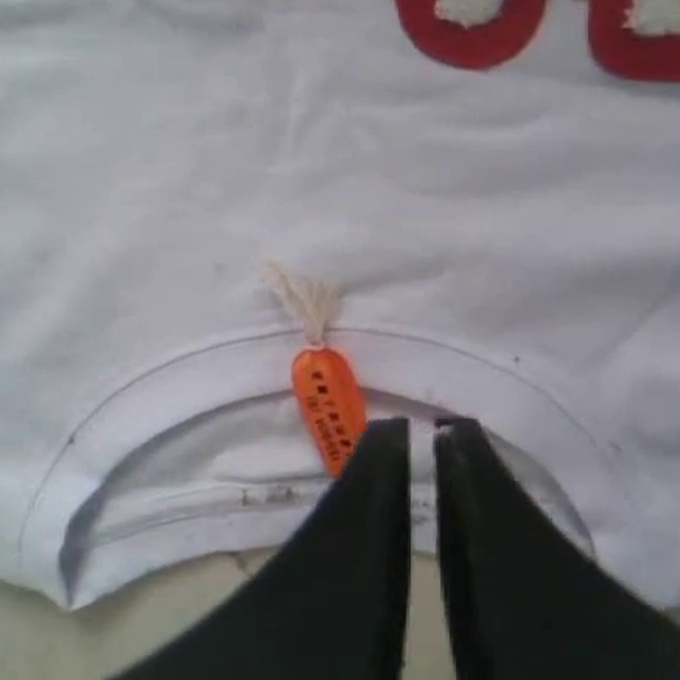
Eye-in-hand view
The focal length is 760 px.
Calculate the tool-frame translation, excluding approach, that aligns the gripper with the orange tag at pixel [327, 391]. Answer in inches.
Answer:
1.1 left, then 1.7 down
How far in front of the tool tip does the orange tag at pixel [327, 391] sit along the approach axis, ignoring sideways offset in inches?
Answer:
4.1
